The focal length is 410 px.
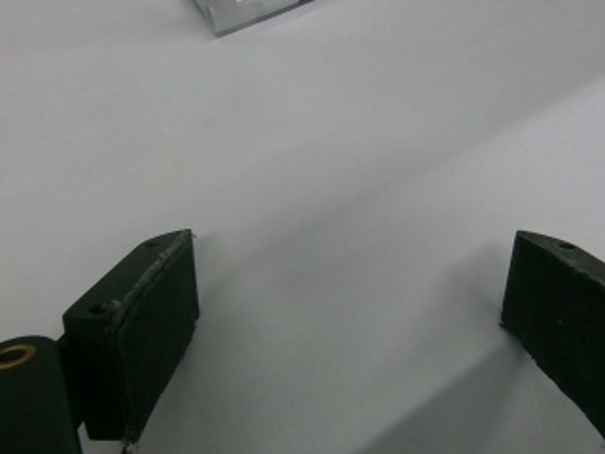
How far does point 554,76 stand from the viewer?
143 mm

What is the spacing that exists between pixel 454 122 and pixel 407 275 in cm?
5.8

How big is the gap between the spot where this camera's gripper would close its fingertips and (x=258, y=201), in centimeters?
3.2

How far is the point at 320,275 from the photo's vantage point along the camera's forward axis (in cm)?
11.2

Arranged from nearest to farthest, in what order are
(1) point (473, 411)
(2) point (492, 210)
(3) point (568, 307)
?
(3) point (568, 307) → (1) point (473, 411) → (2) point (492, 210)

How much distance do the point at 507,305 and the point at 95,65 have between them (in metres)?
0.157

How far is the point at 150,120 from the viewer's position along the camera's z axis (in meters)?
0.138

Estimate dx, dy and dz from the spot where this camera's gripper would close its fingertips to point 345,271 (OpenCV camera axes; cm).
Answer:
(-0.2, 0.6, 0.0)

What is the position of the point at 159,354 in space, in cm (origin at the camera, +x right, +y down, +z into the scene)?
(-2.6, 2.3, 7.4)

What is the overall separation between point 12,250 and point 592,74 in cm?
19.8

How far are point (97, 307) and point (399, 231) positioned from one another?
0.266 ft

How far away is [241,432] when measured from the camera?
0.314ft

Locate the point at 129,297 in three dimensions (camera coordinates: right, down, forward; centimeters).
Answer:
(-2.8, 1.1, 6.6)

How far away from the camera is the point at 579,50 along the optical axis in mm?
148

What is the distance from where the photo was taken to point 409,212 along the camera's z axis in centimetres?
12.0

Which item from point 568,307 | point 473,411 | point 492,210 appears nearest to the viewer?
point 568,307

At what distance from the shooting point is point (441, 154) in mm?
129

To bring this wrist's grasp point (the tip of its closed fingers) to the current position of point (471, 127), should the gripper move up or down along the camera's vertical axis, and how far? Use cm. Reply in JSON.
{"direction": "up", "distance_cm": 3.9}

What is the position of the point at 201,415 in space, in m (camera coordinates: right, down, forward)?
(-0.022, 0.040, 0.088)

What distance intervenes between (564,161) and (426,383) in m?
0.083

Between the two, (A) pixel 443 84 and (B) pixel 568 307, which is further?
(A) pixel 443 84

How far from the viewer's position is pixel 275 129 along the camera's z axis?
0.443 ft

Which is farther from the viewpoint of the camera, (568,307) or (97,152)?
(97,152)

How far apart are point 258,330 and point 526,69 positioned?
131 mm

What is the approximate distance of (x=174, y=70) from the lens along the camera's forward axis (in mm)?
148

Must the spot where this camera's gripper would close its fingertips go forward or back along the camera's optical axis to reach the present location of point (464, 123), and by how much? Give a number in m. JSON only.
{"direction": "forward", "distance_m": 0.022}
